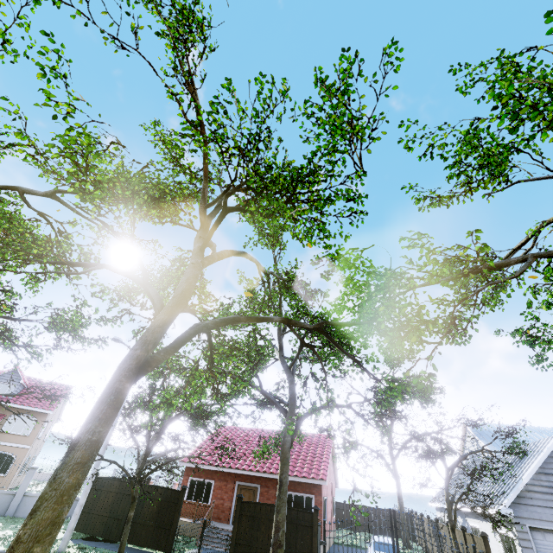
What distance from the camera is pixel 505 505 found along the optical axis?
1140 centimetres

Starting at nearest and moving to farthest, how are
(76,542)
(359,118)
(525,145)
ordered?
(359,118)
(525,145)
(76,542)

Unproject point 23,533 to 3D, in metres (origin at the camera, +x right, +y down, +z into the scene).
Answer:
(-3.64, 3.70, 3.98)

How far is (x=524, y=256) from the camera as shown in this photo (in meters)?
6.67

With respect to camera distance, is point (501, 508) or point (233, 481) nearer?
point (501, 508)

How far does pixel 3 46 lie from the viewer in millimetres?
6887

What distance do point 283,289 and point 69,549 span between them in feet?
49.0

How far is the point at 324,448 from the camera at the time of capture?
70.2 feet

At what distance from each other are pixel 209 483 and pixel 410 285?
2074 cm

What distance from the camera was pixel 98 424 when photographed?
4863 mm

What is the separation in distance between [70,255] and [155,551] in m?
14.7

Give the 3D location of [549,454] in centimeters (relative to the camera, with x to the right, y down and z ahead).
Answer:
(1324, 867, 1343)

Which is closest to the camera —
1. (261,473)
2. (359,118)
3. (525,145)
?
(359,118)

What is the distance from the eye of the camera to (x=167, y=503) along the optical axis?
570 inches

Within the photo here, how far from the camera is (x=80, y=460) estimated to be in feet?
14.9

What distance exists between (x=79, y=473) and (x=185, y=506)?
1718cm

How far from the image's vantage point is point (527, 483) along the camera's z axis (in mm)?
13023

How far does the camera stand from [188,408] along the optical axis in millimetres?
9195

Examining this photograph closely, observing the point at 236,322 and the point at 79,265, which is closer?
the point at 236,322

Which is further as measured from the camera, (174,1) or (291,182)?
(174,1)

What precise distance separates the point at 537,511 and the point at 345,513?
23.3 metres

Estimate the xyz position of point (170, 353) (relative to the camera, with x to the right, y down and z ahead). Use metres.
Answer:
(-2.38, 1.74, 6.22)

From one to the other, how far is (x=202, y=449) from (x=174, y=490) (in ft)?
23.3
